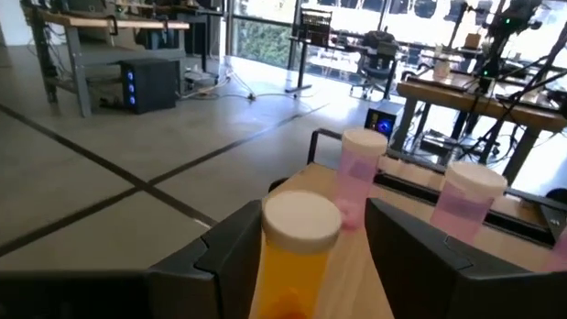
[request] What distance is there between the pink bottles at <358, 176> and the white cap at <297, 245>? A rough figure will do.
[reply] About 0.1 metres.
[request] Tell me whether the pink bottles at <358, 176> is closer to the camera than the white cap at <297, 245>. (yes/no)
[reply] No.
[request] Give me the depth of the spot at <220, 11>. A rough figure will do.
[reply] About 3.7 metres.
[request] how far away is the spot at <26, 38> from the camera in this shot
A rough figure will do.
[reply] About 4.0 metres.
[request] Is the spot at <328, 111> farther from the camera than the spot at <238, 289>? (yes/no)
[reply] Yes.
[request] Is the spot at <78, 218> less than 0.9 metres away from where the picture was taken? (yes/no)
[reply] No.
[request] Between the spot at <328, 111> and the spot at <26, 38>, what's the distance? A rough figure will do.
[reply] About 4.2 metres.
